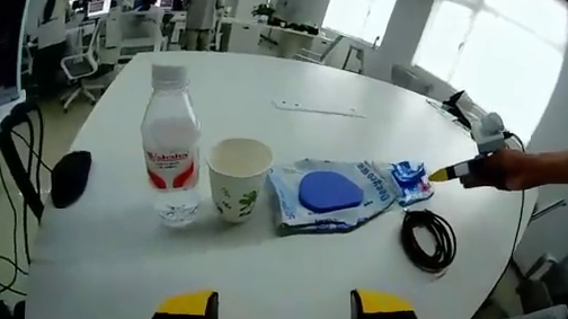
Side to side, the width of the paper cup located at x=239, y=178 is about 5.5 centimetres.
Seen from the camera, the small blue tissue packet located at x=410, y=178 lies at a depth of 42.1 centimetres.
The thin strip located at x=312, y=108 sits 60.1 centimetres from the camera.
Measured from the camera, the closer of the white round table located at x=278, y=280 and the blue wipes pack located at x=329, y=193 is the white round table.
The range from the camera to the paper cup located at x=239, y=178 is 22.1 centimetres.
